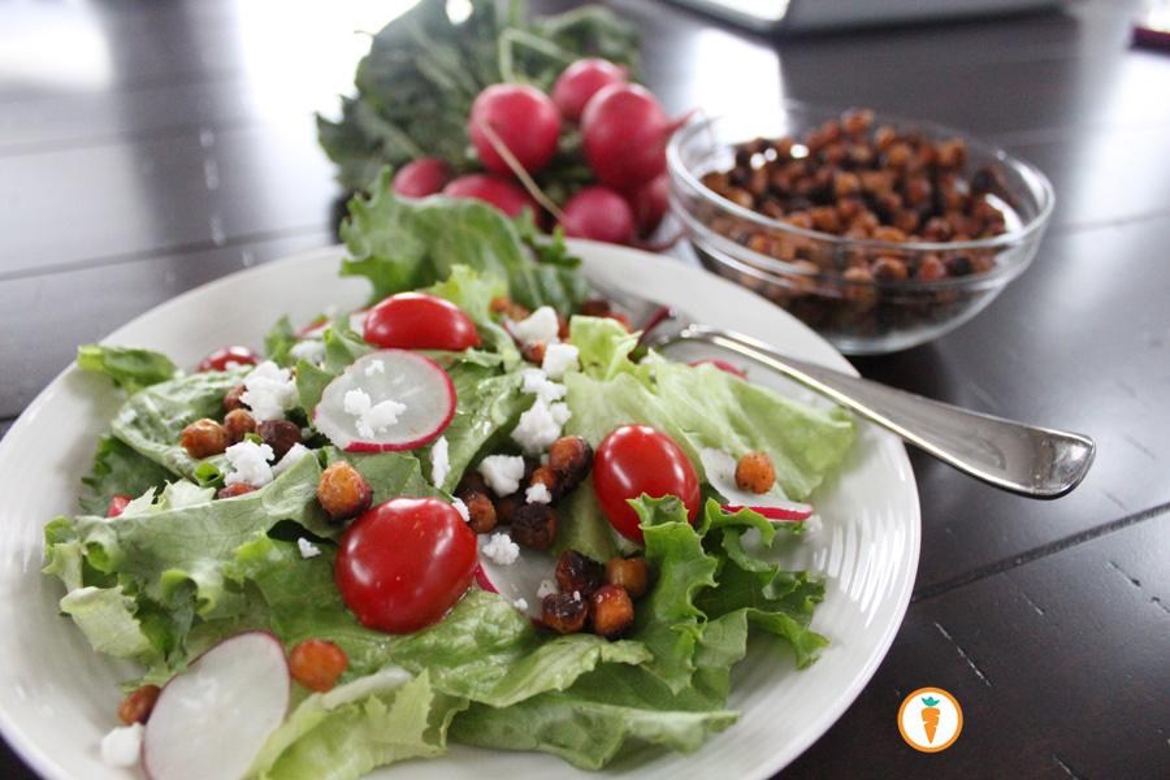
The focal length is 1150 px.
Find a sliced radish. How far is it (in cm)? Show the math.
Position in the image: (386, 403)
Edge pixels: (313, 420), (454, 388)
Size in pixels = sqrt((454 - 313)^2 + (420 - 388)^2) = 145 px
Physical size: about 3.1 cm
Distance from the camera = focal length * physical size / size in pixels = 1150 * 3.1 / 145 = 24.6 cm
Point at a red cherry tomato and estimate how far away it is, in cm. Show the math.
Position in the image: (406, 563)
Edge pixels: (346, 605), (466, 523)
Size in pixels = sqrt((466 - 346)^2 + (605 - 523)^2) = 145 px
Physical size: about 2.8 cm
Distance from the camera = focal length * physical size / size in pixels = 1150 * 2.8 / 145 = 22.2 cm
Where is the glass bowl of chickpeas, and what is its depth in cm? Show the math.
Position in the image: (857, 219)
Edge pixels: (672, 185), (1034, 252)
Size in pixels = sqrt((1034 - 672)^2 + (252 - 185)^2) = 368 px
Physical size: about 10.9 cm
Distance from the camera = focal length * physical size / size in pixels = 1150 * 10.9 / 368 = 34.1 cm
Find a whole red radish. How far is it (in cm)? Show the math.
Position in the image: (625, 135)
Edge pixels: (620, 85), (629, 190)
Size in pixels = sqrt((629 - 620)^2 + (190 - 85)^2) = 105 px
Physical size: about 3.4 cm
Distance from the camera = focal length * physical size / size in pixels = 1150 * 3.4 / 105 = 37.2 cm
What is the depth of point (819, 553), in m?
0.249
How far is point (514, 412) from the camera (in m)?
0.266
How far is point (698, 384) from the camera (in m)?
0.277
